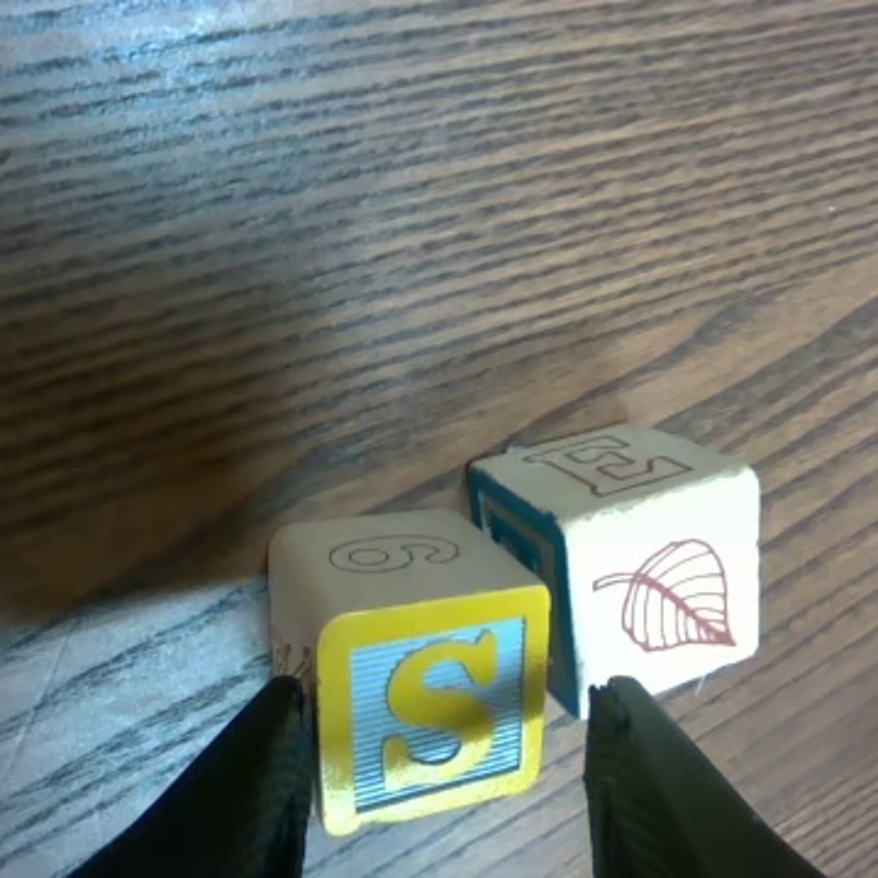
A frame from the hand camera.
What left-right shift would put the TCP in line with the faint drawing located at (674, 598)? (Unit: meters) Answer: right by 0.031
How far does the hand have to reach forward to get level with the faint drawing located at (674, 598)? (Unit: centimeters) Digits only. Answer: 1.3
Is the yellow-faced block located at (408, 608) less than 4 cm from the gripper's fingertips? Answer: Yes
